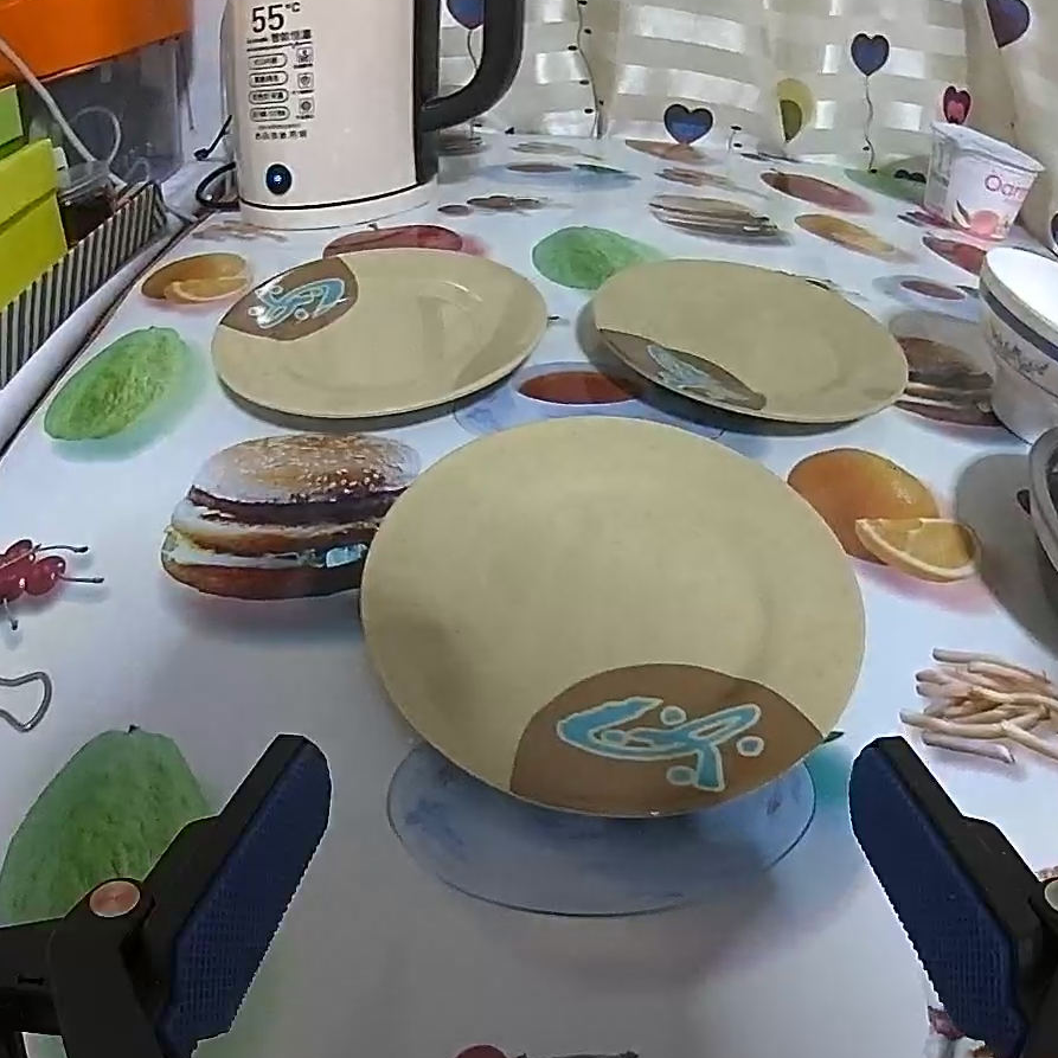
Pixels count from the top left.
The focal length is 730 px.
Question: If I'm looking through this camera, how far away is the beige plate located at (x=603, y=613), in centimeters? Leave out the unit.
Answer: 21.4

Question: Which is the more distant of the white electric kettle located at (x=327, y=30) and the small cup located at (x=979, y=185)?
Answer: small cup

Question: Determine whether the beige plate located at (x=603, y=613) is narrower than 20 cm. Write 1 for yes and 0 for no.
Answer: 1

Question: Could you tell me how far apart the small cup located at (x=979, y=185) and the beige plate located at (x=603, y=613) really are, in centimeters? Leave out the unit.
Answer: 56.4

